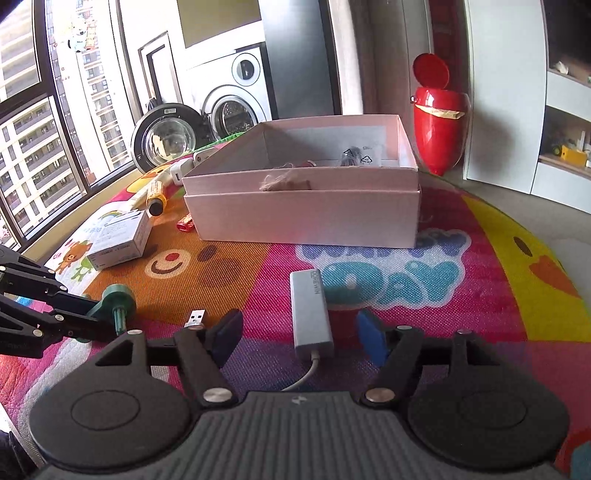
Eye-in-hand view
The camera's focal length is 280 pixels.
In the real world, how wide is the grey adapter? 0.8 inches
